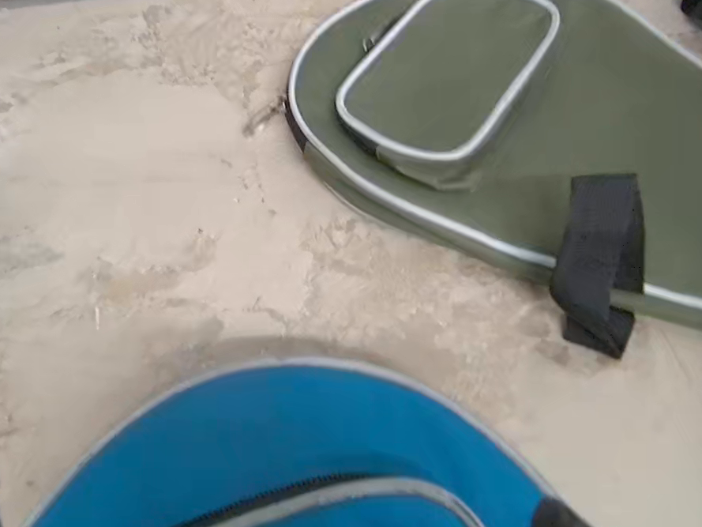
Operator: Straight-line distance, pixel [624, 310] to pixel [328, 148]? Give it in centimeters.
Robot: 14.1 cm
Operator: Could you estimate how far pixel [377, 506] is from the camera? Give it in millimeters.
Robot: Pixel [377, 506] sits about 164 mm away.
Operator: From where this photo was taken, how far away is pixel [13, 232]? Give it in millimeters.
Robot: Approximately 261 mm.
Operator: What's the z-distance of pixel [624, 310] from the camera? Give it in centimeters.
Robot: Roughly 23.4 cm.
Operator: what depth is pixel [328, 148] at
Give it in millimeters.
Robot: Estimated at 261 mm.
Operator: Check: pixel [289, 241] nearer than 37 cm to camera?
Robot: yes
